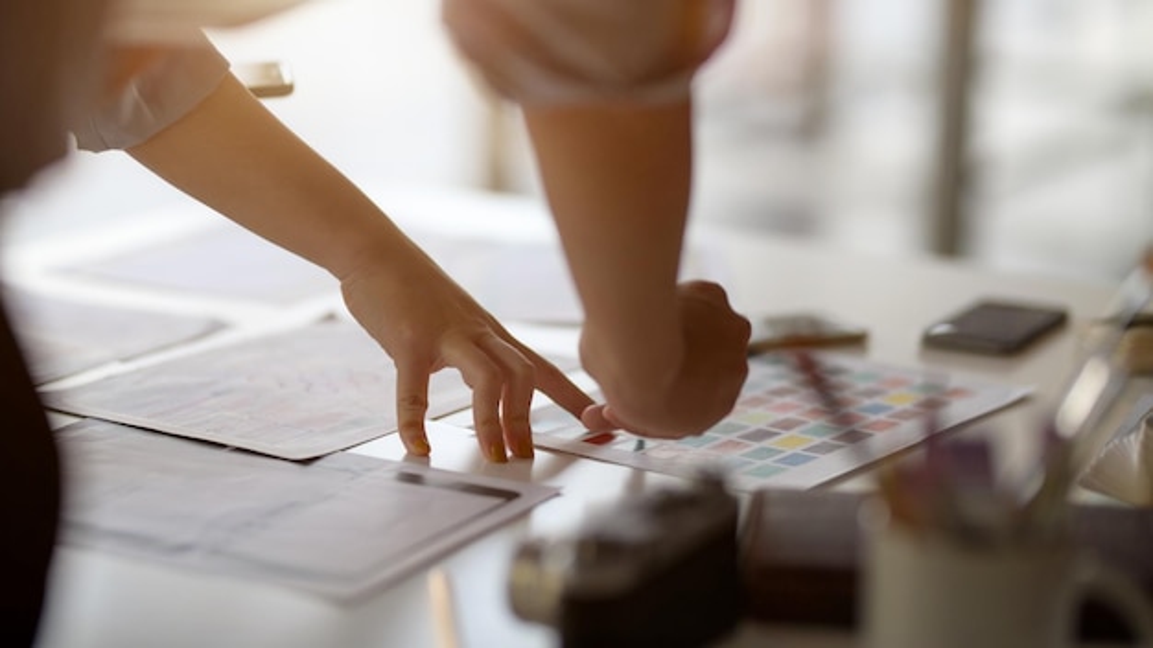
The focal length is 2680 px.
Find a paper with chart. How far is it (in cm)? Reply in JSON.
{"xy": [794, 424], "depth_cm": 157.3}
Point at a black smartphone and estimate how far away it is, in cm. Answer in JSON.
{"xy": [995, 326], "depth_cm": 178.6}
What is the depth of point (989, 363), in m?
1.723
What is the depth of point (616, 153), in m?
1.294
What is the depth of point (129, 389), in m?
1.629
